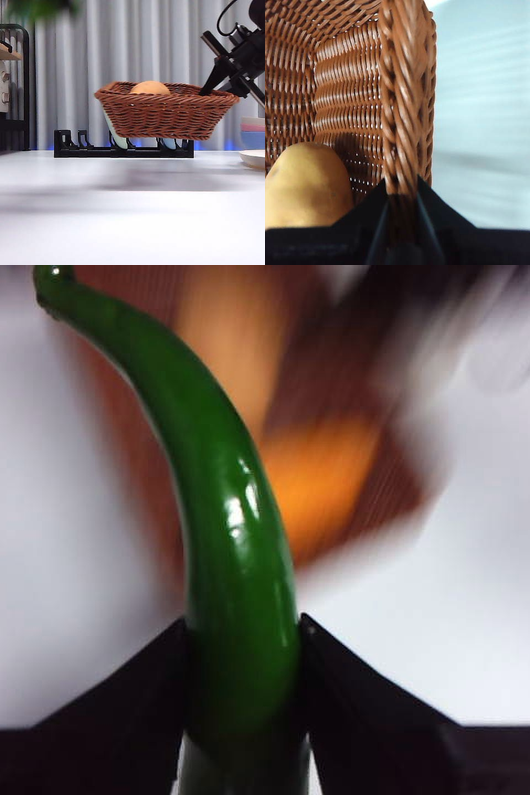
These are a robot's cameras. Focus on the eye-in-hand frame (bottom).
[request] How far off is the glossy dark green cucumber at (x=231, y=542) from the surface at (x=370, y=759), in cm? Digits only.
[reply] 5.2
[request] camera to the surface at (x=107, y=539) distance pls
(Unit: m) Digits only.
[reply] 0.381
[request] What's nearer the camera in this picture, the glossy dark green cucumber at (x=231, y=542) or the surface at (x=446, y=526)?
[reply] glossy dark green cucumber at (x=231, y=542)
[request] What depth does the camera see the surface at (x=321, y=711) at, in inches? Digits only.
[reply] 4.5
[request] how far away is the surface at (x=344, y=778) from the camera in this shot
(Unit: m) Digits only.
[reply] 0.103
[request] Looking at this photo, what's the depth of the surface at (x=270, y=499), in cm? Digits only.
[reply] 12.3
